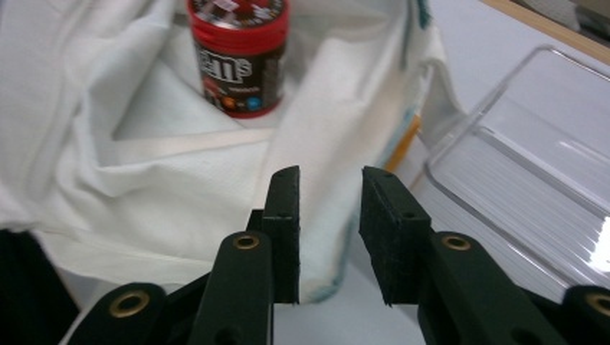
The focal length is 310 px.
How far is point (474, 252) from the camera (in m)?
0.07
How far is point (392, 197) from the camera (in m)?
0.08
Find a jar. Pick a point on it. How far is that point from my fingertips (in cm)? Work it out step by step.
Where the fingertips would meet: pixel (329, 190), depth: about 11.2 cm
Jar: pixel (239, 59), depth: about 19.3 cm
Ahead = object depth - fingertip depth = 19.3 - 11.2 = 8.1 cm
Right of the fingertips: about -4.9 cm
Down from the fingertips: about -7.6 cm
Total distance = sqrt(ahead^2 + right^2 + down^2) = sqrt(8.1^2 + (-4.9)^2 + (-7.6)^2) = 12.1 cm
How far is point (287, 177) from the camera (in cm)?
9.5
